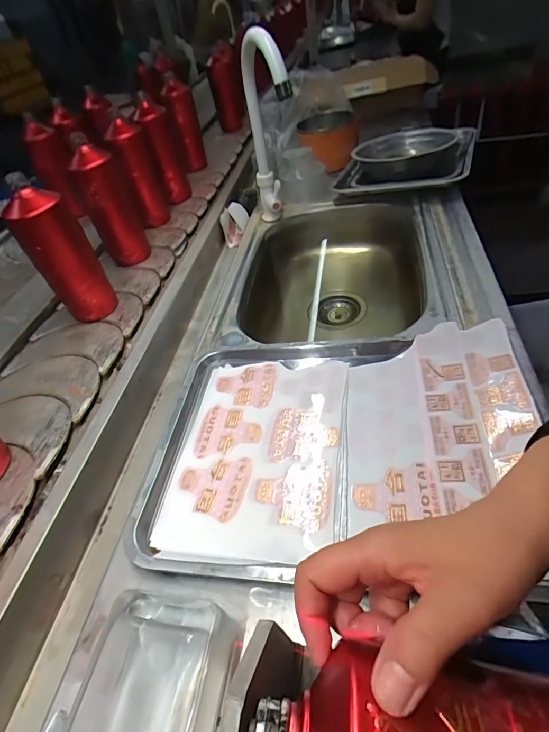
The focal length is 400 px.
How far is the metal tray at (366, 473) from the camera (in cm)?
42.0
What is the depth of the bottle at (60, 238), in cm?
58.3
